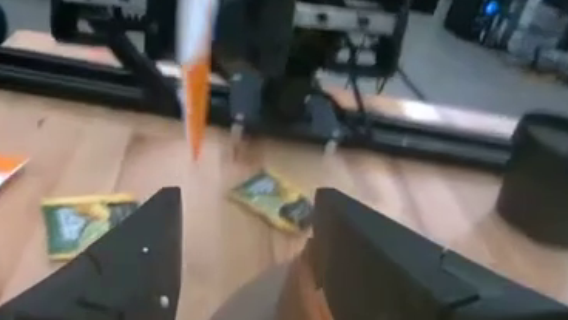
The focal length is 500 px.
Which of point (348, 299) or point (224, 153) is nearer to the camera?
point (348, 299)

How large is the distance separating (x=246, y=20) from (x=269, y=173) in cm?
29.6

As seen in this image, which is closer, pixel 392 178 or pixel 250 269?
pixel 250 269

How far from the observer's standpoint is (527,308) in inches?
2.56

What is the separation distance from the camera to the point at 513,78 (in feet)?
13.526

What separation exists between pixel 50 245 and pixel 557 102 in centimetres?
409.9

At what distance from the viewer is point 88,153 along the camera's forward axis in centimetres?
44.4

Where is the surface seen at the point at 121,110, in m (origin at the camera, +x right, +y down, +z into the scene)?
(-0.179, -0.054, 0.528)

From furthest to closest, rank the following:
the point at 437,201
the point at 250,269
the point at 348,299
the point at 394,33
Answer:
the point at 437,201
the point at 250,269
the point at 394,33
the point at 348,299

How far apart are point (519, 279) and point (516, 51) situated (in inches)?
180.34

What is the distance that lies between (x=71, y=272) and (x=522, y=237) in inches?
20.92

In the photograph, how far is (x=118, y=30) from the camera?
25.2cm

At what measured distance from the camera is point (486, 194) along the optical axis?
58.6 cm

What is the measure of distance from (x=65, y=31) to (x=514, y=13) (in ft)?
16.492

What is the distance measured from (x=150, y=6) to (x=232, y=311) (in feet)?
0.688

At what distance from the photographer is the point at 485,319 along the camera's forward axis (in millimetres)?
62

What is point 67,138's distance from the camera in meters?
0.456

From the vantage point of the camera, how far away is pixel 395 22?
256 mm

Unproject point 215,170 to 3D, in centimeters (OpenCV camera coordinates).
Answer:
(-6.7, 1.0, 47.9)

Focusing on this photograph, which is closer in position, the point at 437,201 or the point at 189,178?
the point at 189,178

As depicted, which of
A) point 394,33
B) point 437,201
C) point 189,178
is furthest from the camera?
point 437,201

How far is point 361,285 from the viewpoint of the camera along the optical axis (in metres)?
0.088

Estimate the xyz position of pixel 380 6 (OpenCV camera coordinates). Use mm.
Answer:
(47, -76, 253)
